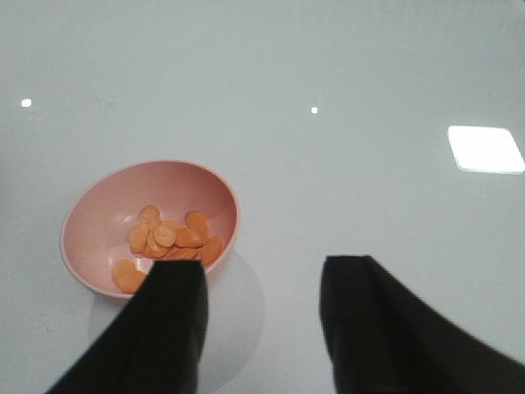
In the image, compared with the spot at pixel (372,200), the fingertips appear lower.
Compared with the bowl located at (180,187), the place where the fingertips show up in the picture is lower.
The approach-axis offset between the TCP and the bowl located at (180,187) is 26.0 centimetres.
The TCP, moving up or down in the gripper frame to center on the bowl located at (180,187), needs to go 8.0 centimetres down.
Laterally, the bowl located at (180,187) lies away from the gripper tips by 7.0 centimetres to the left.
